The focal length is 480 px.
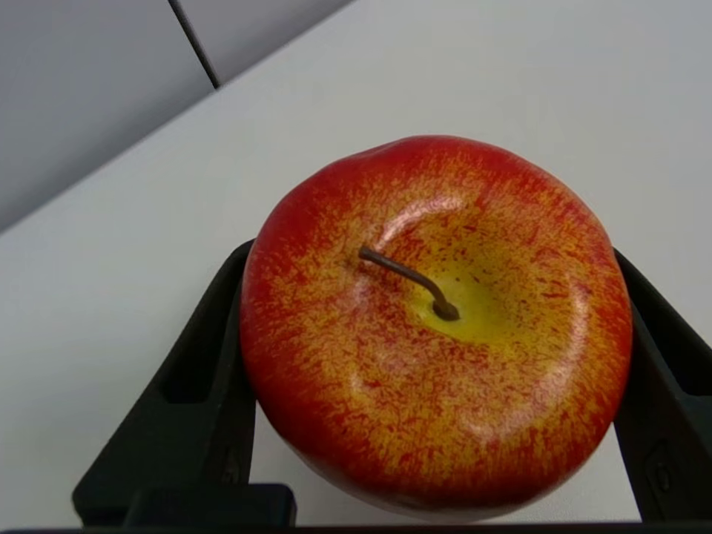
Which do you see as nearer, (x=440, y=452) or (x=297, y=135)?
(x=440, y=452)

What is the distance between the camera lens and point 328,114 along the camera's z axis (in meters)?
0.208

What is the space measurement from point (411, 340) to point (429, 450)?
0.054 feet

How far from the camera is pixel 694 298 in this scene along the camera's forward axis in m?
0.160

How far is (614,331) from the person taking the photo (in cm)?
7.5

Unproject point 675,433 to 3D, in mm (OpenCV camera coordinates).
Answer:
(49, 25, 69)

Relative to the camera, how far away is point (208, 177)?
203mm

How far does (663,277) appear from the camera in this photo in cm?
16.4

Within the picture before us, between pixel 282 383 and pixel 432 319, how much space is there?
0.084 ft

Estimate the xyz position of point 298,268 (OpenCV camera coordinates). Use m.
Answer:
(-0.009, 0.000, 0.079)

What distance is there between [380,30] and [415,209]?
176 mm

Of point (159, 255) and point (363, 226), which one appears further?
point (159, 255)

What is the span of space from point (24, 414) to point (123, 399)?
0.116 feet

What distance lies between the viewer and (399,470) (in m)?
0.067

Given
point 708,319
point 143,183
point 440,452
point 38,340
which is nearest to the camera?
point 440,452

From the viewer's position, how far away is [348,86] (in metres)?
0.213

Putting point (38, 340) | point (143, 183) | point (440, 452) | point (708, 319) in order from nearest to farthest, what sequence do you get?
point (440, 452) < point (708, 319) < point (38, 340) < point (143, 183)

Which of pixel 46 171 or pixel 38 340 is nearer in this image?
pixel 38 340

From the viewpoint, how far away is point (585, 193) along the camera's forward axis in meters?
0.180

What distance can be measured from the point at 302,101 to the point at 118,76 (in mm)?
73

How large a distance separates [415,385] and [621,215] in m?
0.144

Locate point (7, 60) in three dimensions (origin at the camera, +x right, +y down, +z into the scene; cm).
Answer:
(-11.8, -7.0, 17.2)

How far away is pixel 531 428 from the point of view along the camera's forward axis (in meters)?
0.067
